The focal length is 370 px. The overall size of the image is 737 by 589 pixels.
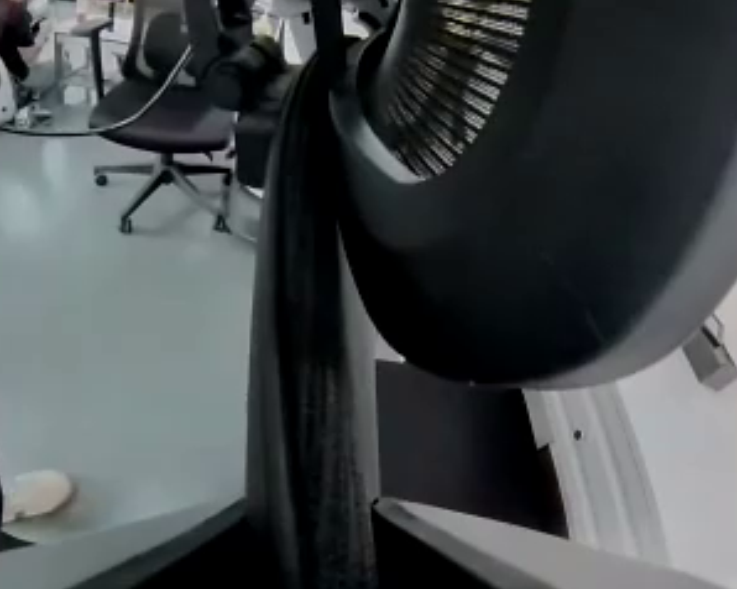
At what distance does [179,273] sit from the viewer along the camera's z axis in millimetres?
1322

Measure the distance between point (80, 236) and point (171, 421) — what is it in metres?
0.901

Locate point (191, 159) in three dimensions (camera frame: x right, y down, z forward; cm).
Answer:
(-84.4, -67.3, 165.9)

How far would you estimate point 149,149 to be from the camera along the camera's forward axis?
116.3cm

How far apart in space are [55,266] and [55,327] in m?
0.297

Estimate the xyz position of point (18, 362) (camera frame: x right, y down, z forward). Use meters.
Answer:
(-1.079, 0.193, 0.858)

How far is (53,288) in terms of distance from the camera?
1064 millimetres

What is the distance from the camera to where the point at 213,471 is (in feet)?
3.011

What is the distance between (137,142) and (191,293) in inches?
22.82

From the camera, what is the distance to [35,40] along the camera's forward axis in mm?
1531

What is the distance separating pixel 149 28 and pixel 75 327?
4.008 ft

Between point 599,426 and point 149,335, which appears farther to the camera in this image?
point 149,335

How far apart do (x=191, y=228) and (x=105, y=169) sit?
0.544 meters

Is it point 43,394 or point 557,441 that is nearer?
point 557,441

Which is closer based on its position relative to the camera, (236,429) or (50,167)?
(236,429)

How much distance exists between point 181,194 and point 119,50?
1.157m

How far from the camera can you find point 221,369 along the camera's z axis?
1137mm

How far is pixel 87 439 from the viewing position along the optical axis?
0.822 m

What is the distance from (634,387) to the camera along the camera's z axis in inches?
24.35

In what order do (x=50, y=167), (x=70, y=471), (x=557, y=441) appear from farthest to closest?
1. (x=50, y=167)
2. (x=70, y=471)
3. (x=557, y=441)

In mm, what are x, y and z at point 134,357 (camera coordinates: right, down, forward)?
(-739, 193, 1038)

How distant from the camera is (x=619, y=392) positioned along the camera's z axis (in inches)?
23.28

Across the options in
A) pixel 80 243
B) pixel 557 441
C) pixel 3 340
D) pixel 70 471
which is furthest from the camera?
pixel 80 243
